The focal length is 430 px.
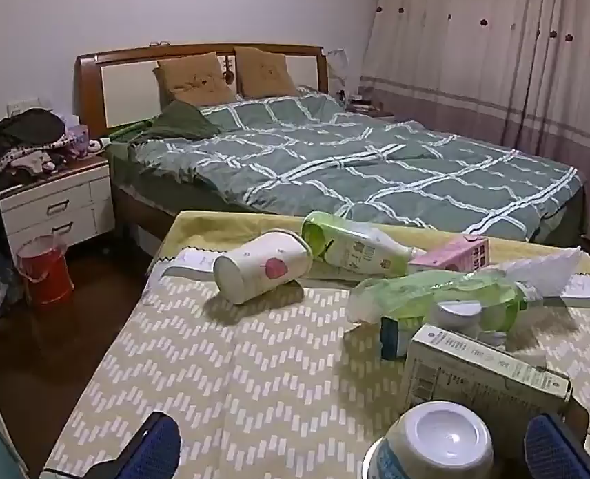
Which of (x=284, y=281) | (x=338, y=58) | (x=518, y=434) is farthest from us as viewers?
(x=338, y=58)

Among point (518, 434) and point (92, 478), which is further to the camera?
point (518, 434)

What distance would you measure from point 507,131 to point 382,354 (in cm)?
320.3

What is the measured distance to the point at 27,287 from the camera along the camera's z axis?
164.5cm

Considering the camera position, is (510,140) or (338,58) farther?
(338,58)

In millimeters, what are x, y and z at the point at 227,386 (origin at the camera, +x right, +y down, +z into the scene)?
(-60, 123, 342)

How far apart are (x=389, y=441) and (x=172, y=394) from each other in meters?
0.186

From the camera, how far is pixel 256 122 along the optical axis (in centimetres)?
237.8

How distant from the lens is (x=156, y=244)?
1867mm

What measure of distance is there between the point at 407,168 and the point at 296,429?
1483mm

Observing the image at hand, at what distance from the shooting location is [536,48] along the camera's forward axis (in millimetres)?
2646

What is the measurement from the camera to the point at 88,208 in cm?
195.6

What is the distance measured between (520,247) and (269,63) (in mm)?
2569

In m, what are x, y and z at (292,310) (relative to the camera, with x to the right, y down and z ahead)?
(-0.003, 0.075, 0.447)

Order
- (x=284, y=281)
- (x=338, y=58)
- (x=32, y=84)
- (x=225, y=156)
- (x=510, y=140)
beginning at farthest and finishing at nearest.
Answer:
(x=338, y=58), (x=510, y=140), (x=32, y=84), (x=225, y=156), (x=284, y=281)

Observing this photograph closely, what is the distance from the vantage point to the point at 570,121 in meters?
2.611

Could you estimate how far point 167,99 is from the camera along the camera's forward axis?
232.8 cm

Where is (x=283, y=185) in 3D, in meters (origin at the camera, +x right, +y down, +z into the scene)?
(-0.038, -0.173, 1.347)

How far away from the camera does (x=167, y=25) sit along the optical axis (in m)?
2.335

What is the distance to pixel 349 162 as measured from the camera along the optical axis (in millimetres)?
1634

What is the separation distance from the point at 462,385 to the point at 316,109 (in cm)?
264.4

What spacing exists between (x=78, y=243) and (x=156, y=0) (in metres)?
1.508

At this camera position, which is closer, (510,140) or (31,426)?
(31,426)
